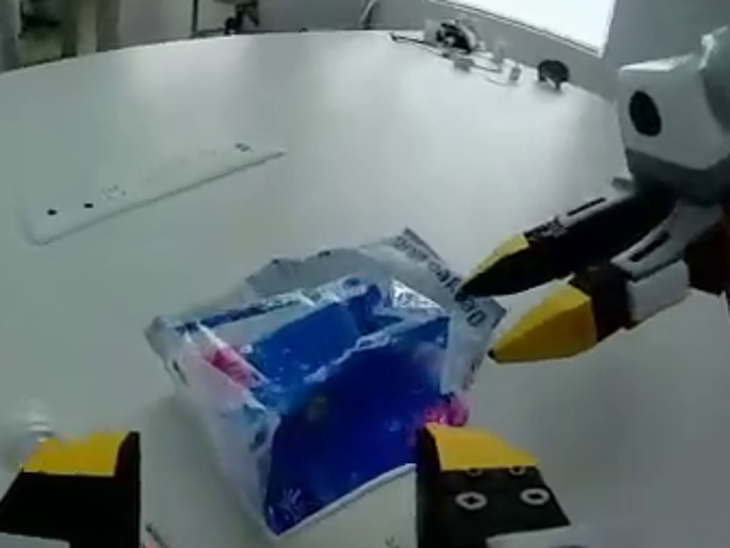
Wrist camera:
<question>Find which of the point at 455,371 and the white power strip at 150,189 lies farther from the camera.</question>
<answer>white power strip at 150,189</answer>
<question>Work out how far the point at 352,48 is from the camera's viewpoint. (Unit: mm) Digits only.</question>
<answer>1135</answer>
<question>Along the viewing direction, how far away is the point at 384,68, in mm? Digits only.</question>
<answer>990</answer>
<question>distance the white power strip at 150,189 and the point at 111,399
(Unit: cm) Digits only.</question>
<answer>23.5</answer>
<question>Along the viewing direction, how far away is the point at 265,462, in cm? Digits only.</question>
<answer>14.6</answer>
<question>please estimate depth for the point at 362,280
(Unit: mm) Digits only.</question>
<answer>269</answer>
